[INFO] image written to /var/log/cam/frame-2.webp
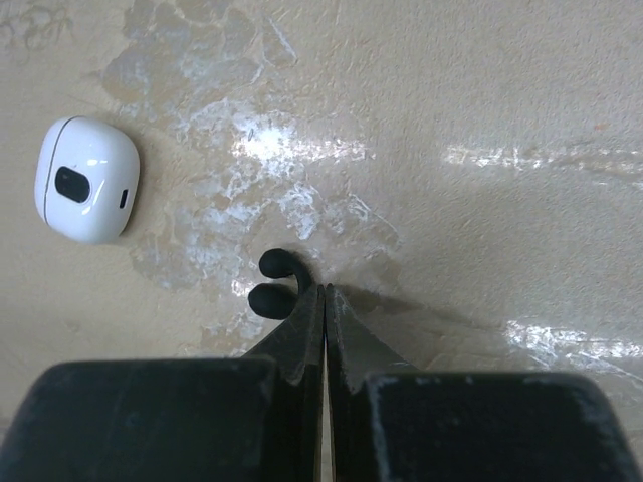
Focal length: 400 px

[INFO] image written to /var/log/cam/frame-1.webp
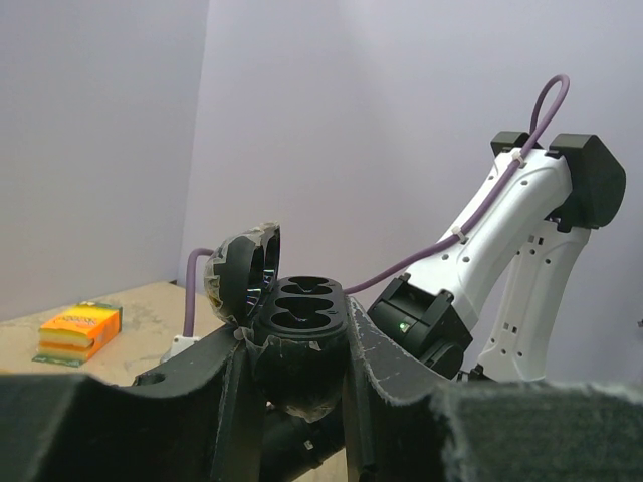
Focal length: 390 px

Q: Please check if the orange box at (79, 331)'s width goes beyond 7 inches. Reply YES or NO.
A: NO.
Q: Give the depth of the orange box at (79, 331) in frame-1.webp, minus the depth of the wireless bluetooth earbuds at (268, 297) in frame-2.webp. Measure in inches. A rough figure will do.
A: 17 inches.
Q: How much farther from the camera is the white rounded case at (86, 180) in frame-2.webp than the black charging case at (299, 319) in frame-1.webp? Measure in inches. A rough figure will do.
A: 2 inches.
